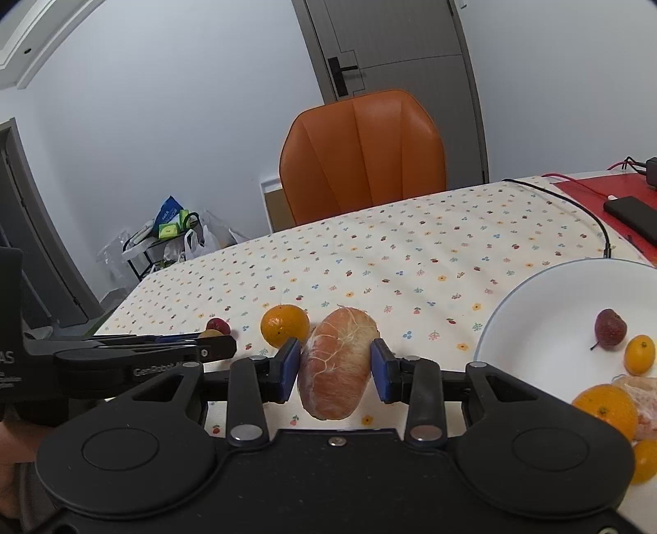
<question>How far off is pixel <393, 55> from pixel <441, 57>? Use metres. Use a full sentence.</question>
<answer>The straight-line distance between pixel <441, 57> and pixel <393, 55> is 0.28 meters.</answer>
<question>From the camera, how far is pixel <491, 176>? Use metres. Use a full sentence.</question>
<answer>In this image, the depth of pixel <491, 176> is roughly 1.67 meters.</answer>
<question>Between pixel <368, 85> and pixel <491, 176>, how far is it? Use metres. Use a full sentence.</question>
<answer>Going straight from pixel <491, 176> to pixel <368, 85> covers 0.93 meters.</answer>
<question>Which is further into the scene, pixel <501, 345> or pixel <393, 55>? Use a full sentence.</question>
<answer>For pixel <501, 345> versus pixel <393, 55>, the deeper object is pixel <393, 55>.</answer>
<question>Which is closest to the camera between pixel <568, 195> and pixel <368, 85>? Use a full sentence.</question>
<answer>Weighing pixel <568, 195> against pixel <368, 85> for camera distance, the nearer is pixel <568, 195>.</answer>
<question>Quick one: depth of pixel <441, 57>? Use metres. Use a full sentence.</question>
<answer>From where the picture was taken, pixel <441, 57> is about 1.37 meters away.</answer>
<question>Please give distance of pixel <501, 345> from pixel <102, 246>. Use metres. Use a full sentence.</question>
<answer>The real-world distance between pixel <501, 345> and pixel <102, 246> is approximately 2.84 meters.</answer>
